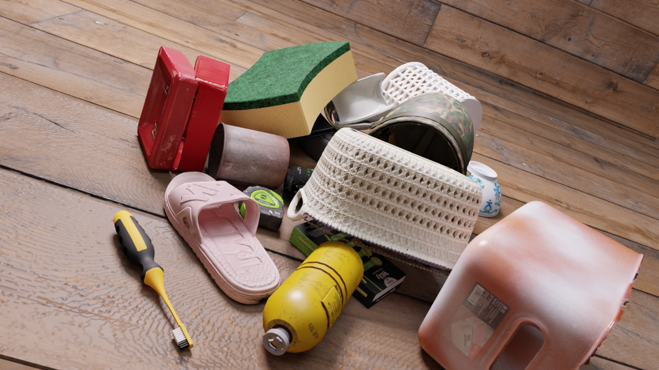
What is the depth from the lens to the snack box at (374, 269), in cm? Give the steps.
Edges: (302, 223), (387, 294)
Actual span parallel to the image plane ≈ 15.4 cm
Span in the image = √((387 − 302)² + (294 − 223)²) = 111 px
Focal length ≈ 470 px
Depth = focal length × actual span / span in the image = 470 × 15.4 / 111 = 65.2 cm
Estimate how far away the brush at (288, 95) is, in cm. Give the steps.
Edges: (223, 104), (357, 78)
Actual span parallel to the image plane ≈ 24.9 cm
Span in the image = √((357 − 223)² + (104 − 78)²) = 136 px
Depth = focal length × actual span / span in the image = 470 × 24.9 / 136 = 86.1 cm
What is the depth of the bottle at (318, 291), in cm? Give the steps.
Edges: (357, 253), (265, 349)
Actual span parallel to the image plane ≈ 14.6 cm
Span in the image = √((357 − 265)² + (349 − 253)²) = 133 px
Depth = focal length × actual span / span in the image = 470 × 14.6 / 133 = 51.6 cm
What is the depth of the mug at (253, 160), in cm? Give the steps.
Edges: (209, 149), (288, 166)
Actual span parallel to the image plane ≈ 12.8 cm
Span in the image = √((288 − 209)² + (166 − 149)²) = 81 px
Depth = focal length × actual span / span in the image = 470 × 12.8 / 81 = 74.3 cm
